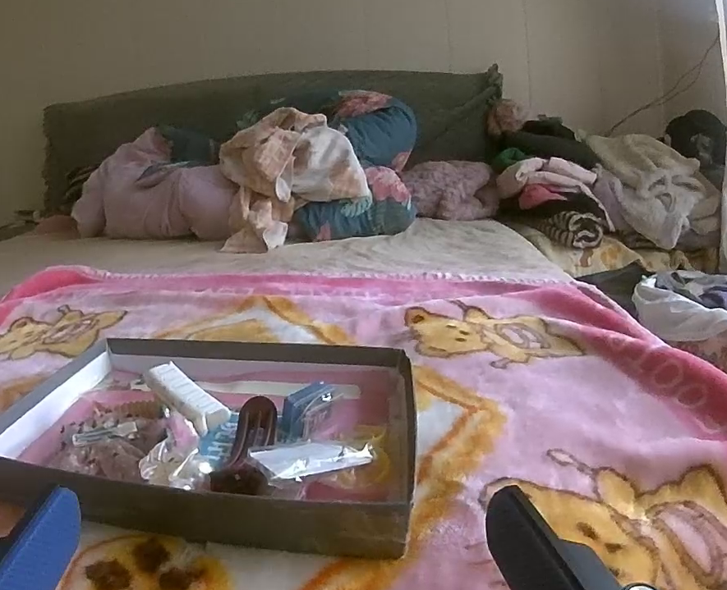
* **viewer distance to the spot at column 109, row 284:** 0.81 meters.
* **the spot at column 155, row 531 distance from viewpoint:** 0.25 meters.
* **Euclidean the spot at column 579, row 562–the spot at column 109, row 284:** 0.88 meters.
* **the spot at column 423, row 144 z-depth:** 2.02 meters.
* **Euclidean distance the spot at column 155, row 531 to the spot at column 401, row 589:** 0.15 meters.
* **direct distance the spot at column 127, row 427–the spot at column 68, row 430:** 0.05 meters.
* **distance from camera to the spot at column 579, row 562:** 0.08 meters.
* **depth order the spot at column 401, row 589 vs the spot at column 68, row 430 - farther:** The spot at column 68, row 430.
